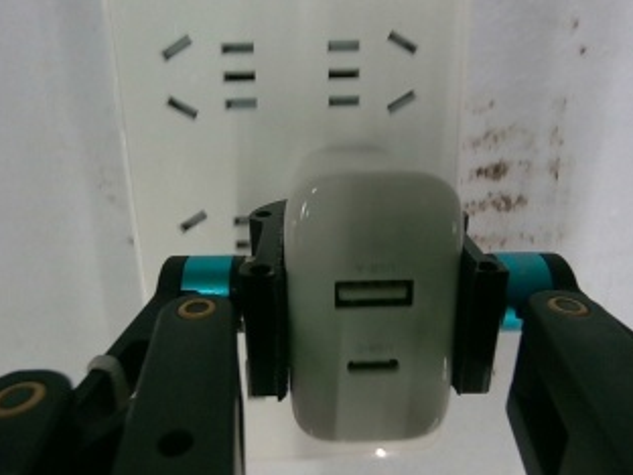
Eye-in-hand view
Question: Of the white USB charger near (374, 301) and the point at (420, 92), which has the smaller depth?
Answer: white USB charger near (374, 301)

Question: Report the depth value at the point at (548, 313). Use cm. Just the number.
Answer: 7.2

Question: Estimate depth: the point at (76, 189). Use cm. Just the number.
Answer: 13.8

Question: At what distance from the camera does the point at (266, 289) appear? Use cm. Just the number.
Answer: 7.9

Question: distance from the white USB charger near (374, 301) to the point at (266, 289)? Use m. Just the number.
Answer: 0.020

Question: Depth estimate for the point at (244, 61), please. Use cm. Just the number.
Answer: 10.4

